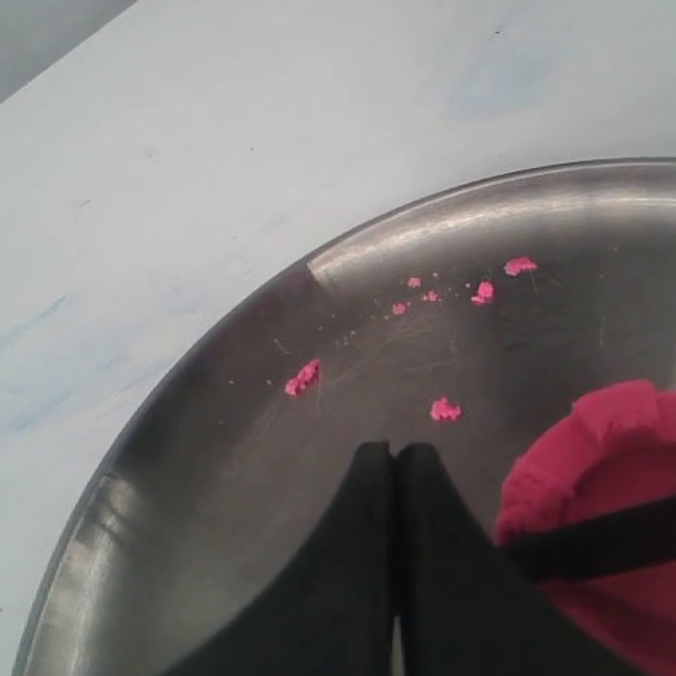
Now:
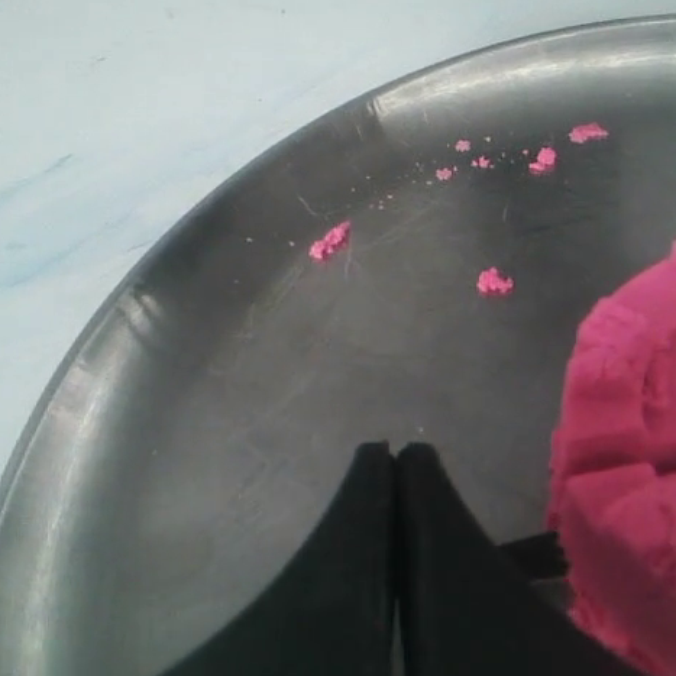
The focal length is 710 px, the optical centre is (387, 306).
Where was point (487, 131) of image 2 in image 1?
[434, 268]
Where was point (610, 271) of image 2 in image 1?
[544, 396]
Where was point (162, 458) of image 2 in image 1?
[163, 596]
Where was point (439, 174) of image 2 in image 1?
[395, 309]
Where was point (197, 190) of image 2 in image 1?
[182, 329]
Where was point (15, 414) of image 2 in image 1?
[27, 559]
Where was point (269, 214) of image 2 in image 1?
[247, 357]
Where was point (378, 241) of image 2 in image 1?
[344, 374]
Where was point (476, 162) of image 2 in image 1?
[427, 297]
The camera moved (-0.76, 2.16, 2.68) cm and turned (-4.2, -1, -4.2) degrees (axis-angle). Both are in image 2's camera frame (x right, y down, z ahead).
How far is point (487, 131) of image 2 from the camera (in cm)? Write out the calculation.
In image 1: (434, 268)
Lens distortion: small
With the camera's turn undone = (434, 268) rotated by (4.2, 1, 4.2) degrees = (451, 220)
Disparity in y = 220 - 131 = 89 px
Pixels from centre = 220 - 306 = -86 px
Depth = (focal length · move down - pixels from centre · move ahead) / disparity = (710 · 2.16 - (-86) · 2.68) / 89 = (1533.6 - (-230.48)) / 89 = 1764.08 / 89 = 19.8 cm
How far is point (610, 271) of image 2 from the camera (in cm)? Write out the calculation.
In image 1: (544, 396)
Lens distortion: small
With the camera's turn undone = (544, 396) rotated by (4.2, 1, 4.2) degrees = (551, 355)
Disparity in y = 355 - 271 = 84 px
Pixels from centre = 355 - 306 = 49 px
Depth = (focal length · move down - pixels from centre · move ahead) / disparity = (710 · 2.16 - 49 · 2.68) / 84 = (1533.6 - 131.32) / 84 = 1402.28 / 84 = 16.7 cm
